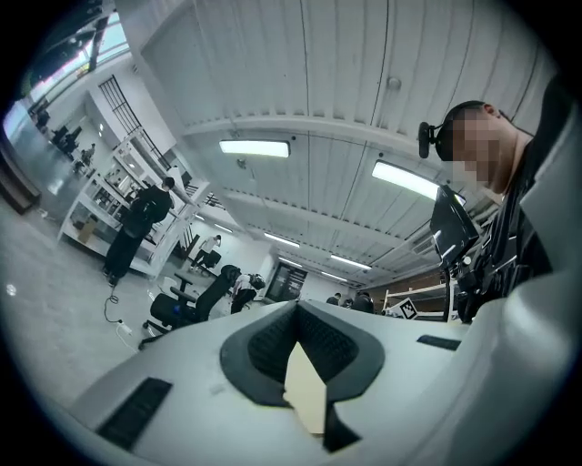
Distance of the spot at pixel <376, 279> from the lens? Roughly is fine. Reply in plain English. 15 feet from the camera.
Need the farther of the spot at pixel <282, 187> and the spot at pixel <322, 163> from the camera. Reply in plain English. I think the spot at pixel <282, 187>.
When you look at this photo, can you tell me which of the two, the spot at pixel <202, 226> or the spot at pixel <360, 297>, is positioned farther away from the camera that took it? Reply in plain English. It's the spot at pixel <202, 226>.
